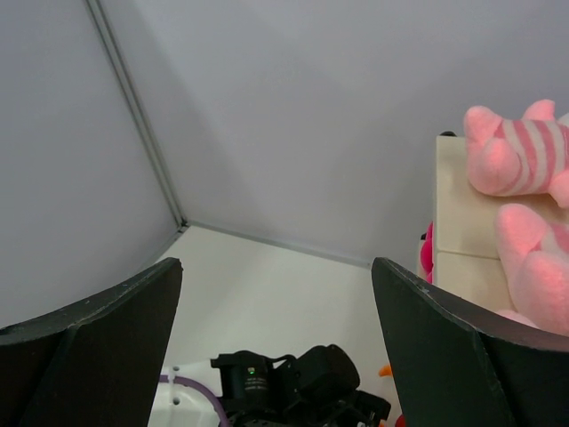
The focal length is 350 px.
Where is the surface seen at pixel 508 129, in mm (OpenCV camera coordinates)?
(223, -86, 341)

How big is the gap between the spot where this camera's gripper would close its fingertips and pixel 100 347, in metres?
0.078

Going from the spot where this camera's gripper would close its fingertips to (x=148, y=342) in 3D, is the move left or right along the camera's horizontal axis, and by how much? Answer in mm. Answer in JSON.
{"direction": "left", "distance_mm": 40}

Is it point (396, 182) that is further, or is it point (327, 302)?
point (327, 302)

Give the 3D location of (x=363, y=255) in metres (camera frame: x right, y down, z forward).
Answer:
(0.204, 0.102, 0.902)

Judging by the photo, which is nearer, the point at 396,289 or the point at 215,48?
the point at 396,289

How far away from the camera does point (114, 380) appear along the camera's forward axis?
3.53 inches

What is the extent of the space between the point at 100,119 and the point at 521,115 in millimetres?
874

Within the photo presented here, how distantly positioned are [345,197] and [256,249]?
0.312 m

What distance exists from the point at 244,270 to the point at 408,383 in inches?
33.11

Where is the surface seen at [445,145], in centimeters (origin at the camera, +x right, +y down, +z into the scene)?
(21.3, -9.4, 45.7)

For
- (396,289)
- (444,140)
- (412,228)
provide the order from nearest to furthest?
1. (396,289)
2. (444,140)
3. (412,228)

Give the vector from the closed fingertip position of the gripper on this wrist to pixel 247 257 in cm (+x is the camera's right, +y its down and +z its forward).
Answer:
(-9.8, 9.4, 81.8)

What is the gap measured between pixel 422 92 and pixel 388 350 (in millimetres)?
578

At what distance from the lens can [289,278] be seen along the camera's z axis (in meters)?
0.886

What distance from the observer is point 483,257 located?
0.980 ft

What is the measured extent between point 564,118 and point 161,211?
987 mm

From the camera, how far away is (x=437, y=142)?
466mm

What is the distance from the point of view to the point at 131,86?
87.3cm

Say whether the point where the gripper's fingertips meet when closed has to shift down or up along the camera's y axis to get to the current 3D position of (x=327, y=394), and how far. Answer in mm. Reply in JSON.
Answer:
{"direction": "down", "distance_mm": 178}

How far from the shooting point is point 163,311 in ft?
0.411

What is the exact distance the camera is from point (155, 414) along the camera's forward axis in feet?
1.077

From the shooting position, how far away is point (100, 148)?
851 mm

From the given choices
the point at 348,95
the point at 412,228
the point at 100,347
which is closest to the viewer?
the point at 100,347

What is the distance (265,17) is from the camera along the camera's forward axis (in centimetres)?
63.6

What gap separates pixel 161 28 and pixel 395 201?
0.628 metres
